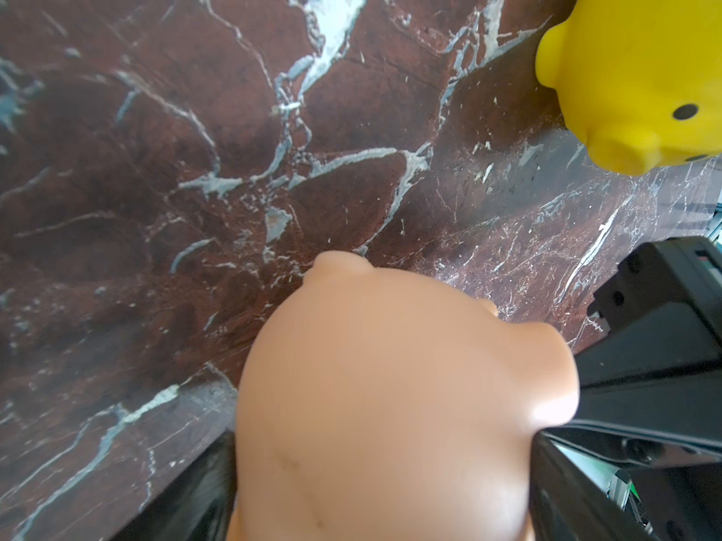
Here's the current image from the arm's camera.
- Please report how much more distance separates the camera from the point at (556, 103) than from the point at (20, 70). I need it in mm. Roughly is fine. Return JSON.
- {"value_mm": 104}
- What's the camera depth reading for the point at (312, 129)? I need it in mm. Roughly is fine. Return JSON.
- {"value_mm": 122}
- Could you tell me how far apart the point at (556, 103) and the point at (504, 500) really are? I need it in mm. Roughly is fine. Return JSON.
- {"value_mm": 212}
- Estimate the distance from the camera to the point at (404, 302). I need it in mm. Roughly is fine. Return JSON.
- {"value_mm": 86}
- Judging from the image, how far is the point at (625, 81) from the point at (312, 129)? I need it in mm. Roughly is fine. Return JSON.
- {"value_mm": 139}
